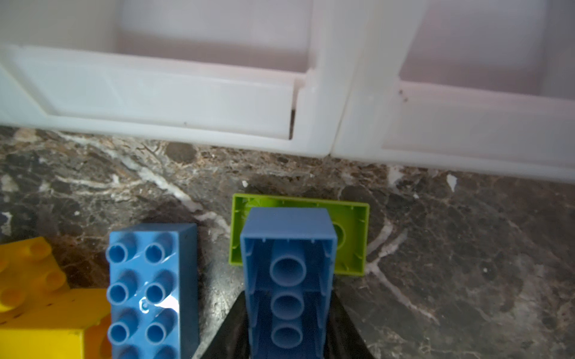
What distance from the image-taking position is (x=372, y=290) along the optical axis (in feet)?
0.356

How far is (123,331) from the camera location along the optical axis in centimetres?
8.8

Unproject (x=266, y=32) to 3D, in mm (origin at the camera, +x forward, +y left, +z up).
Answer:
(104, 10, 74)

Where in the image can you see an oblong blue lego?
[287,248]

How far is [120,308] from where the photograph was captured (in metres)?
0.090

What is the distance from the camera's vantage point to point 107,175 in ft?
0.359

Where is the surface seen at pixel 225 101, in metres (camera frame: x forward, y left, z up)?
(0.067, 0.020, 0.026)

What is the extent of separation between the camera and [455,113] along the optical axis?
63 mm

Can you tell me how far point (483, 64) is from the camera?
0.103 meters

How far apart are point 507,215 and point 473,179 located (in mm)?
25

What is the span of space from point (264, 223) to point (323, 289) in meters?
0.032

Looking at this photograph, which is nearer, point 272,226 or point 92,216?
point 272,226

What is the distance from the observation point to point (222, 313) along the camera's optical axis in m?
0.109

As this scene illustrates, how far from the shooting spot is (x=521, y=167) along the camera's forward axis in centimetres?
7.5

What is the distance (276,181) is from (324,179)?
26 mm

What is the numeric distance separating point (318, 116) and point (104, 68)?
2.69 inches

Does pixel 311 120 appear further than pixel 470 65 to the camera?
No
